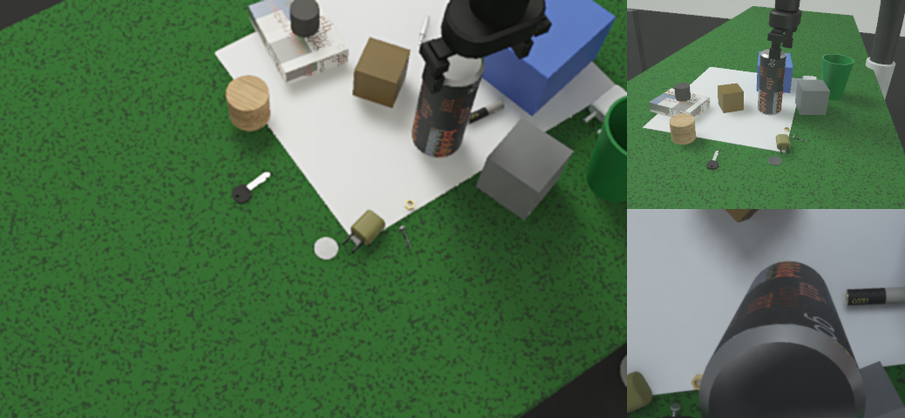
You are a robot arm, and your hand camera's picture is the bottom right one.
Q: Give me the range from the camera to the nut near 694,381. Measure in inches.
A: The nut near 694,381 sits about 10.1 in away.
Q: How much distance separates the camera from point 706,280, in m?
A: The depth is 0.240 m.
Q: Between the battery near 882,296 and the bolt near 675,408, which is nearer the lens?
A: The battery.
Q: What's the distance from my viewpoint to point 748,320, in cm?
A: Point 748,320 sits about 12.0 cm away.
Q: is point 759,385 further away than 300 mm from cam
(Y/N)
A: N.
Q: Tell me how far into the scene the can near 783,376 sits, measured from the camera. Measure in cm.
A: 10.8 cm from the camera.
